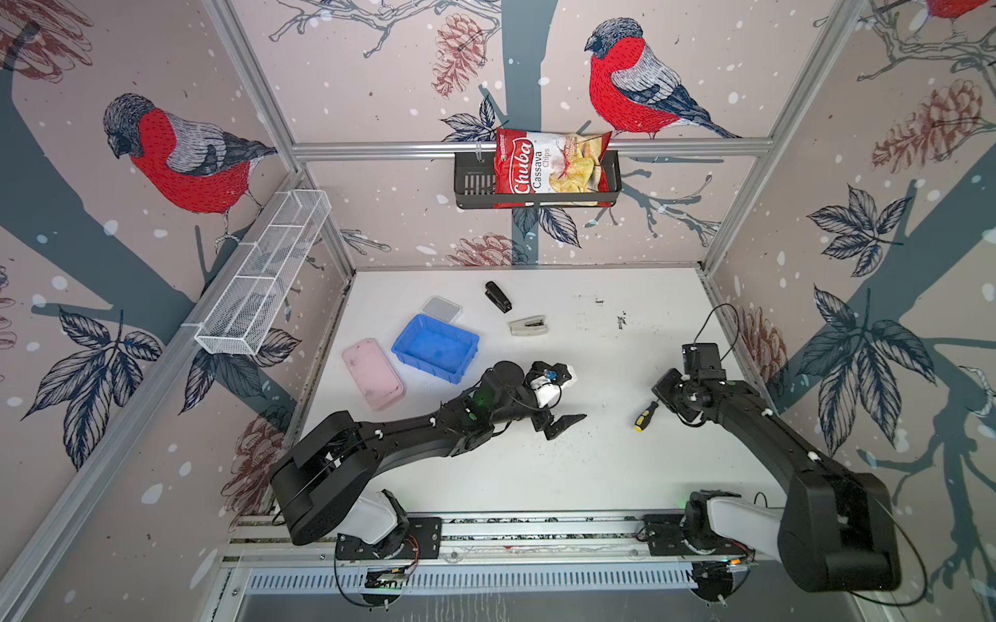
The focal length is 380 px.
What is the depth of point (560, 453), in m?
0.856
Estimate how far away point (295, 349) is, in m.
0.989
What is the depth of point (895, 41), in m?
0.651
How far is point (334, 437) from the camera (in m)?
0.456
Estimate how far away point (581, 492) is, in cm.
81.1
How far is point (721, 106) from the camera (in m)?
0.898
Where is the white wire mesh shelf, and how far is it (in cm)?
(233, 327), 69.9 cm
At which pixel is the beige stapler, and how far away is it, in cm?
(530, 325), 105.7 cm
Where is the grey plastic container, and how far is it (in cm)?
(440, 308), 111.2 cm
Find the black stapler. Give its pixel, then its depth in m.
(493, 291), 1.125 m
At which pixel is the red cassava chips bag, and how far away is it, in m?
(527, 161), 0.890 m
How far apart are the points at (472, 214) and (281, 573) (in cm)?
94.0
